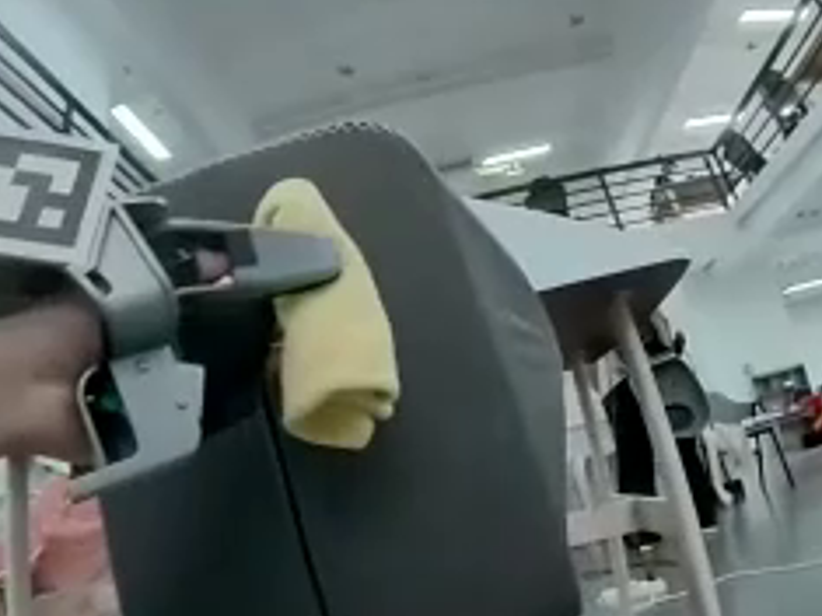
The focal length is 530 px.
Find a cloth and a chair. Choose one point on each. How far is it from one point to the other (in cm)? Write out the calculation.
Cloth: pixel (327, 344), depth: about 27.9 cm
Chair: pixel (414, 397), depth: about 37.1 cm
Gap across the image: about 6.6 cm
Depth gap = 37.1 - 27.9 = 9.2 cm
Total distance = sqrt(gap across the image^2 + depth gap^2) = sqrt(6.6^2 + 9.2^2) = 11.3 cm
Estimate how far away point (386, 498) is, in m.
0.37
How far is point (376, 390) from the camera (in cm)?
28.0
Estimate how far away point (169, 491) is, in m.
0.40
